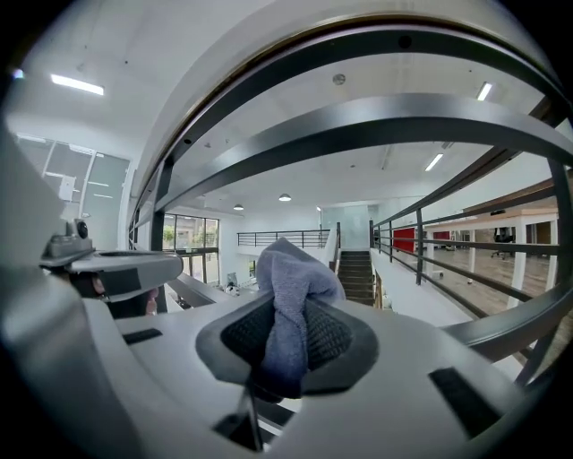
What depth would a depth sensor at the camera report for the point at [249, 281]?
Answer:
987 centimetres
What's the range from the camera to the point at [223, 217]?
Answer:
821 centimetres
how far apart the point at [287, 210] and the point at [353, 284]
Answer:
503 centimetres
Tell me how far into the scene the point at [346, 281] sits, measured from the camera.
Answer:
441 centimetres
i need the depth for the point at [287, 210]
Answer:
763 centimetres
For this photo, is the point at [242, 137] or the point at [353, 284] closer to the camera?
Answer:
the point at [242, 137]
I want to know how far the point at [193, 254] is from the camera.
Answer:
666 centimetres
